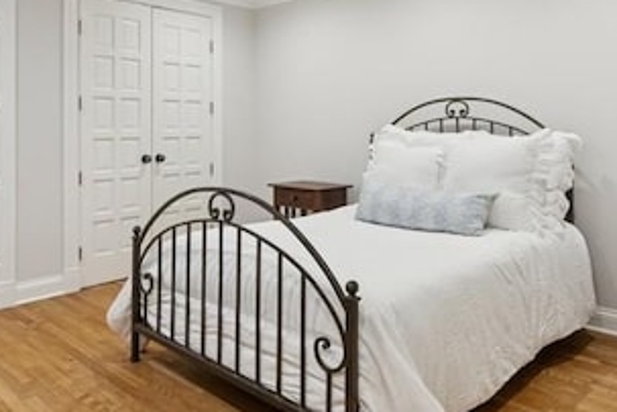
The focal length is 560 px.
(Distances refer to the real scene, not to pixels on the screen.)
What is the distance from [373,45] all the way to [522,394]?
265 centimetres

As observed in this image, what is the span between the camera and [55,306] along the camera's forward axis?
3789 mm

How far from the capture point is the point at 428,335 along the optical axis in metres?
2.17

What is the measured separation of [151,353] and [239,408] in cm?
75

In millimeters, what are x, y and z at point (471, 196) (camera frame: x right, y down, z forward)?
(843, -69, 3063)

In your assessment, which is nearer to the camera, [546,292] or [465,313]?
[465,313]

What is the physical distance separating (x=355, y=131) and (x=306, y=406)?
2.74 m

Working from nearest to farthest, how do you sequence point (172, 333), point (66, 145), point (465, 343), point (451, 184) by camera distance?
point (465, 343) < point (172, 333) < point (451, 184) < point (66, 145)

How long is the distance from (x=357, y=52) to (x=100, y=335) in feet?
9.14

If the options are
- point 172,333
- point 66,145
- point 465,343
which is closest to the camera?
point 465,343

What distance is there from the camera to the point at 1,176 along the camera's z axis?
3.60 m

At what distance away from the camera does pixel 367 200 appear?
339 centimetres

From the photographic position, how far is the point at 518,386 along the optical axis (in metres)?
2.87

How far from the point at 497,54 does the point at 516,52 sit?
0.40ft

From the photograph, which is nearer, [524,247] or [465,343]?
[465,343]

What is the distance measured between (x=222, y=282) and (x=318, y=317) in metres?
0.54

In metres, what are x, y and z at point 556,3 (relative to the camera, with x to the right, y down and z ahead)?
(1.51, -1.25, 3.43)

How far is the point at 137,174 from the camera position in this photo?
4.44m

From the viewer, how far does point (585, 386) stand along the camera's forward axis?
2.87 meters

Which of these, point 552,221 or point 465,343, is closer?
point 465,343

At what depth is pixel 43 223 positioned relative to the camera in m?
3.90

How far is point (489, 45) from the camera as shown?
3754 mm

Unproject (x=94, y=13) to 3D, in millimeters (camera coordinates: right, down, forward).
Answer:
(-1607, -1444, 3952)
